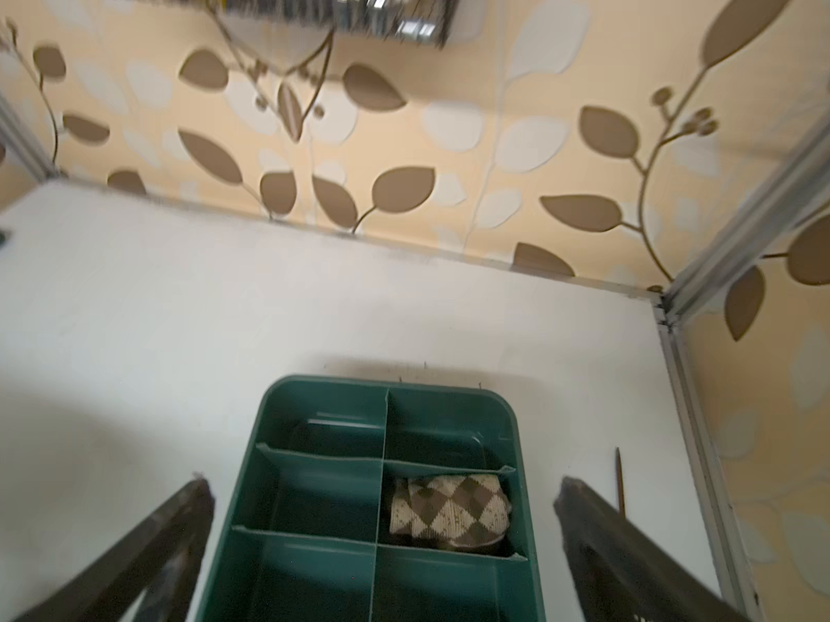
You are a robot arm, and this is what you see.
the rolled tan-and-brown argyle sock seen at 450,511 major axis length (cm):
10
